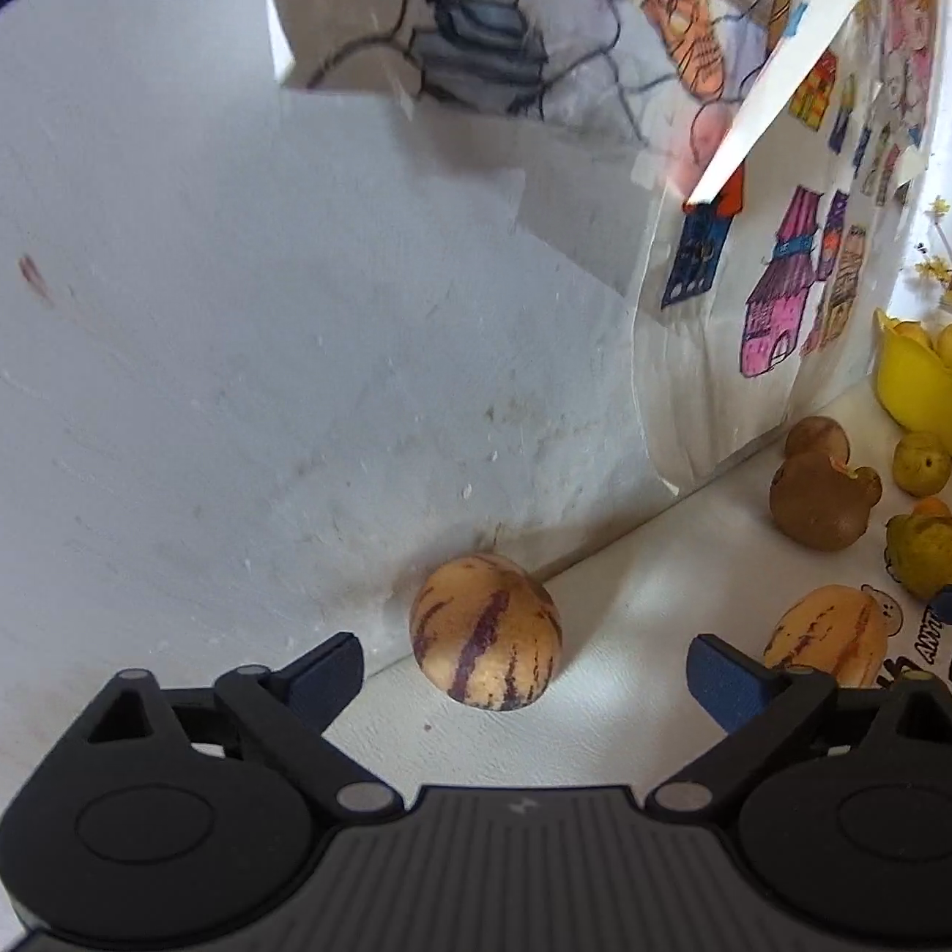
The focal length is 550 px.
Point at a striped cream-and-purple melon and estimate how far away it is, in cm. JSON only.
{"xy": [485, 632], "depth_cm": 15.5}
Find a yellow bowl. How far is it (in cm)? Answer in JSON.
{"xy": [948, 396], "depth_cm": 38.6}
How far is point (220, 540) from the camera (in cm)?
11.8
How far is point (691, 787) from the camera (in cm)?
6.1
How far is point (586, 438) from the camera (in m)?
0.20
